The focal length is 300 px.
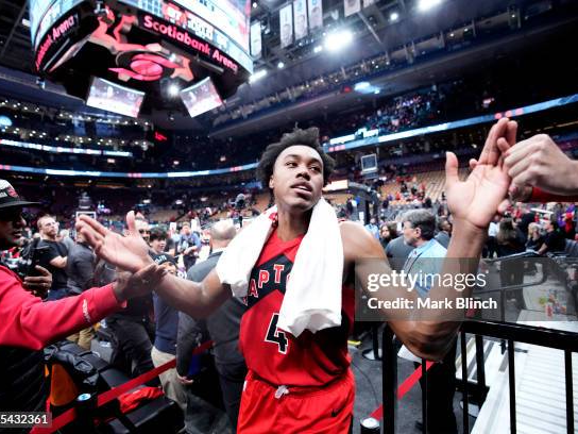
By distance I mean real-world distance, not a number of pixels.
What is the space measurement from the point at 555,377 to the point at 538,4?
19.7 metres

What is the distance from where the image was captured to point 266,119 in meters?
29.3

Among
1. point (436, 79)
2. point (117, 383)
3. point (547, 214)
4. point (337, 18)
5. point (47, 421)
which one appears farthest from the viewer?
point (436, 79)

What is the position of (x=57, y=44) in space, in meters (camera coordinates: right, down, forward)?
(-4.81, -3.60, 6.41)

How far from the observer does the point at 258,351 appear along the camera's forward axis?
1.57 meters

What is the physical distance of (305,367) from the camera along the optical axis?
4.76 ft

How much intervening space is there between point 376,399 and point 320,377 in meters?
2.81

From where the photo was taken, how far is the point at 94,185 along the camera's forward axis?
39.0m

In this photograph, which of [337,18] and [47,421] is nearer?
[47,421]

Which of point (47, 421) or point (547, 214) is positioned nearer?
point (47, 421)

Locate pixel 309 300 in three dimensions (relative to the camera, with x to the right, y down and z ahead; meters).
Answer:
(0.09, 0.37, 1.33)

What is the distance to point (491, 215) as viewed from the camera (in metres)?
1.04

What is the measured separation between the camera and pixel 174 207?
1563 inches

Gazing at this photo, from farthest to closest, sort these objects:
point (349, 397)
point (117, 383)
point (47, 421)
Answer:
1. point (117, 383)
2. point (47, 421)
3. point (349, 397)

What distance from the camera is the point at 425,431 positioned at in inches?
70.4

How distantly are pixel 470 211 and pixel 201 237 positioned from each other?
1177 centimetres

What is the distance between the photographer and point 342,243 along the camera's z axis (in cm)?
157

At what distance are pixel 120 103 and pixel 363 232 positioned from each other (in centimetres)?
1072

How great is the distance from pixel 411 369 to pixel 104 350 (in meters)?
5.52

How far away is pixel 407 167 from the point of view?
84.6ft

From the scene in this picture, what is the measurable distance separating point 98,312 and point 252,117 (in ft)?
93.4

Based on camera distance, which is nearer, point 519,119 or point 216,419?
point 216,419

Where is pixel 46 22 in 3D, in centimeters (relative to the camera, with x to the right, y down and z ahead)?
(-498, -399, 633)
